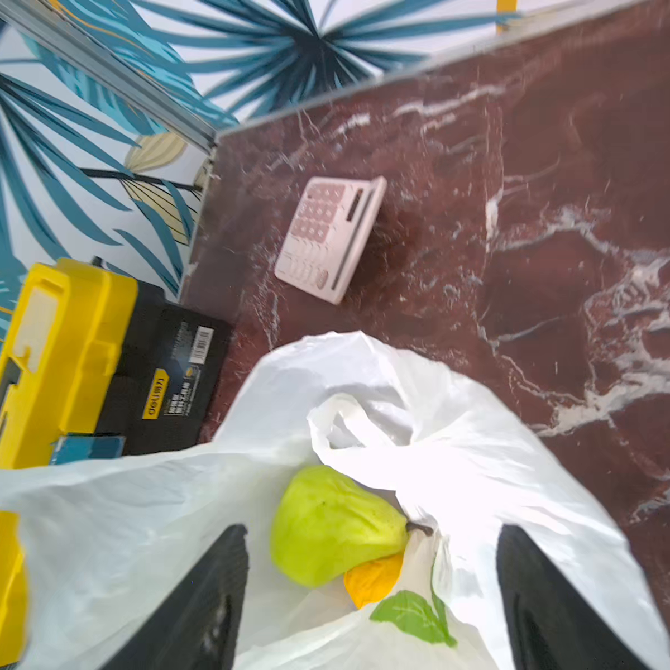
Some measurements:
If a loop walks image rows from top to bottom, which of the bright green pear or the pale pink calculator does it hit first? -> the pale pink calculator
If both were the same real size, which would look bigger in the photo: the bright green pear or the pale pink calculator? -> the bright green pear
If the pale pink calculator slid straight toward the gripper, which way would it move across this image, right or left? -> right
Should a hand pushing the pale pink calculator toward the gripper rest on its right side, camera's view? -> no
